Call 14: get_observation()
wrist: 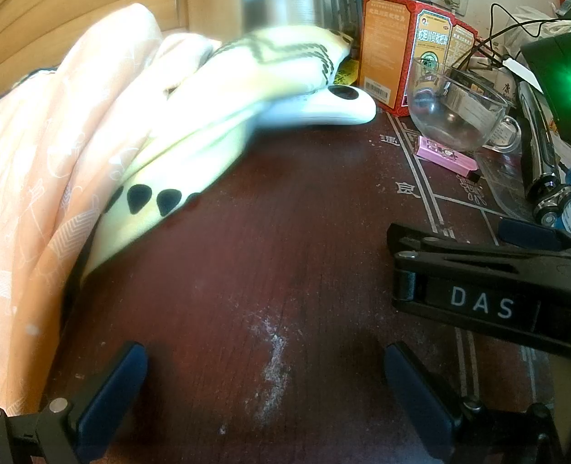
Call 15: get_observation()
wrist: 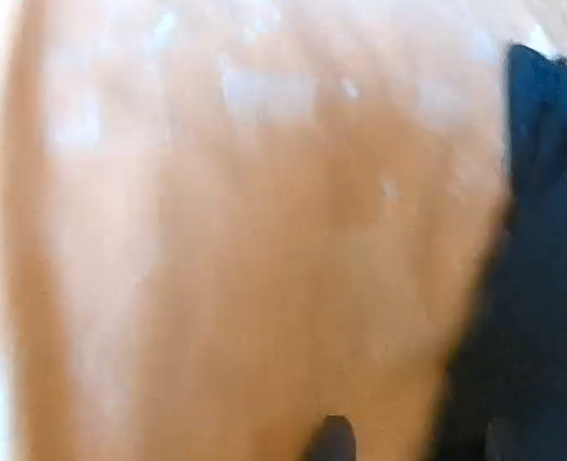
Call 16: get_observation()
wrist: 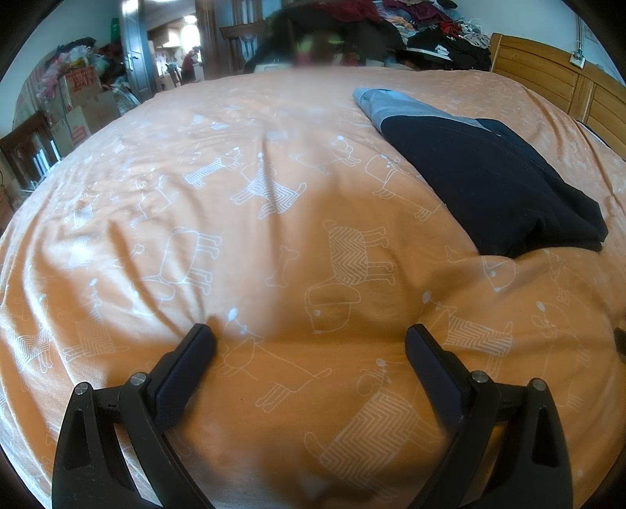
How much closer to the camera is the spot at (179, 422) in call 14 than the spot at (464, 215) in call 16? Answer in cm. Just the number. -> 5.2
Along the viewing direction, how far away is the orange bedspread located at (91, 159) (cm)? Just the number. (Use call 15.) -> 15.4
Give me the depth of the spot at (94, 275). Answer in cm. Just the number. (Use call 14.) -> 13.0
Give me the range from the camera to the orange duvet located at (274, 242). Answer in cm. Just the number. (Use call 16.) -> 12.9
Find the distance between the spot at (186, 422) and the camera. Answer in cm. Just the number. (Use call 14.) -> 8.6
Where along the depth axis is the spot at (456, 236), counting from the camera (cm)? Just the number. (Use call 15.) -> 18.8
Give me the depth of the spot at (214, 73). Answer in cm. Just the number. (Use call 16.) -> 139.5
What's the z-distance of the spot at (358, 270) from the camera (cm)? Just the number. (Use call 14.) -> 13.9
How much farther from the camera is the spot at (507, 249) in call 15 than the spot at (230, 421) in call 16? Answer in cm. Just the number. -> 11.8
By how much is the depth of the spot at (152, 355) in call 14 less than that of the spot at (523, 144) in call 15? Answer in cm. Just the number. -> 12.8
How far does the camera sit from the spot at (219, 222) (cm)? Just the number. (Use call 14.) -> 15.7
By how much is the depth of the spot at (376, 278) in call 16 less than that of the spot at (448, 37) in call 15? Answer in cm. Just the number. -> 15.6
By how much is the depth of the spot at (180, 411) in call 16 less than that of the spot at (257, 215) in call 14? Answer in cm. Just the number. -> 9.4
